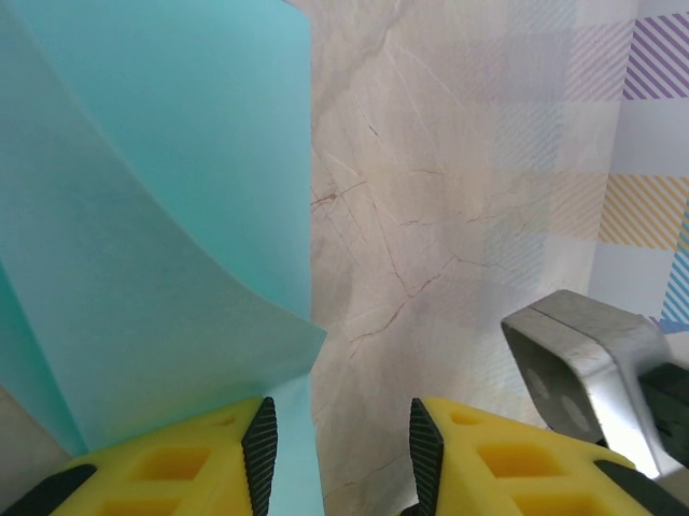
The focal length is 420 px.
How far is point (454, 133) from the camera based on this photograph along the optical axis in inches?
6.02

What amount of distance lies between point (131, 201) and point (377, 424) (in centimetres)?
11.3

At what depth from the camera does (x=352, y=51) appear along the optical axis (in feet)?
0.334

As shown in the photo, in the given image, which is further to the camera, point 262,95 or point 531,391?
point 531,391

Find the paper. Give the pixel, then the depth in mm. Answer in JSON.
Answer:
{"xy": [139, 214], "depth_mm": 68}

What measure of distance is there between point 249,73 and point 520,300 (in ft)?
0.781

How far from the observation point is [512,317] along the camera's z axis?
0.428 ft

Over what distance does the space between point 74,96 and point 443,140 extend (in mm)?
116

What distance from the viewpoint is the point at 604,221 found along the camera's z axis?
0.546 metres

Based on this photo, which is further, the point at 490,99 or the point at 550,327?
the point at 490,99

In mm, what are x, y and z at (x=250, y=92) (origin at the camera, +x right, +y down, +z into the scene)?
(-17, -32, 81)

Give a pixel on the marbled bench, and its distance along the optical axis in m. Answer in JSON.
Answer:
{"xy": [452, 194], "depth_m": 0.161}

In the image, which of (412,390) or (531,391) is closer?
(531,391)

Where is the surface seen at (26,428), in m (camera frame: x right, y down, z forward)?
(-0.046, 0.025, 0.061)

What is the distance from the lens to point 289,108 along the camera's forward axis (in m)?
0.089

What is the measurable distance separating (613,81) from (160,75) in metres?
0.449

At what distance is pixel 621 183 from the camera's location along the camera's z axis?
52.6cm

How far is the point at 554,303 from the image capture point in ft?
0.414

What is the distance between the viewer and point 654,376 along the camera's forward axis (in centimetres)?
9.4
